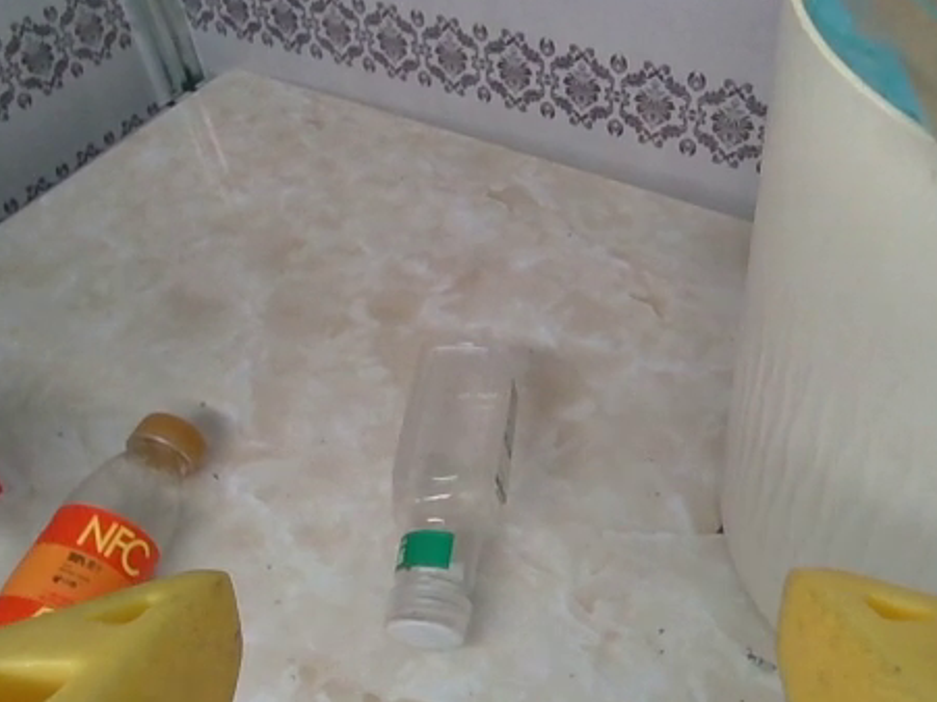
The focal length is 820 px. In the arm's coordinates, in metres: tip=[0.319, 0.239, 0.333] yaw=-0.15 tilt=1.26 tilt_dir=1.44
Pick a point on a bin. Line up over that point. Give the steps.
Bin: at (877, 335)
Where the gripper would land: below the image
Error right in the image ≈ 0.102 m
Error up in the image ≈ 0.120 m
Image right, in the arm's axes = (cos(yaw), sin(yaw)) = (cos(-0.15), sin(-0.15)) = (0.989, -0.149)
Image up, in the arm's axes = (-sin(yaw), cos(yaw)) = (0.149, 0.989)
Move = error right * image right + error up * image up = 0.102 * (0.989, -0.149) + 0.120 * (0.149, 0.989) = (0.119, 0.103) m
New position = tip + move = (0.319, 0.239) + (0.119, 0.103) = (0.438, 0.342) m
Distance to move = sqrt(0.119^2 + 0.103^2) = 0.157 m
Already lined up (within 0.02 m)? 0.157 >= 0.02, so no
